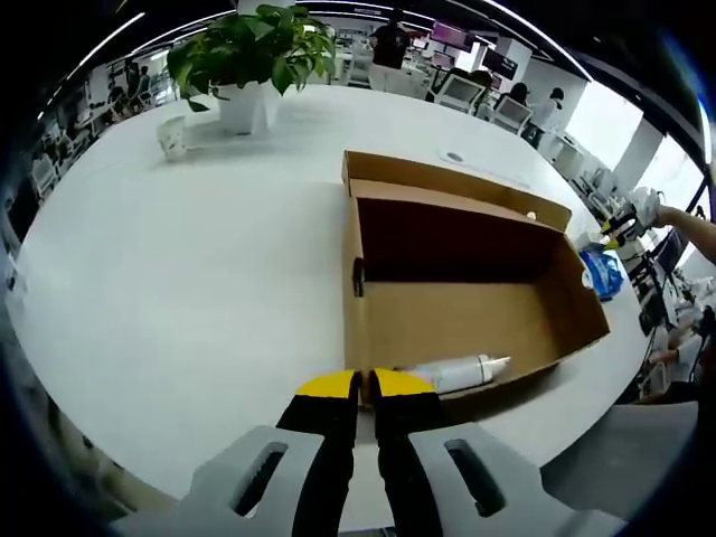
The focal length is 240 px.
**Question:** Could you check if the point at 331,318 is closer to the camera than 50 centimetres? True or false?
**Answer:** True.

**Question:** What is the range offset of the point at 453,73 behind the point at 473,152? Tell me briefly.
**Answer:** About 114.1 centimetres further away.

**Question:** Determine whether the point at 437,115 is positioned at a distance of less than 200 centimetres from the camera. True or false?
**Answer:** True.

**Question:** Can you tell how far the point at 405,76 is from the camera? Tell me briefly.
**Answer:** Approximately 216.0 centimetres.

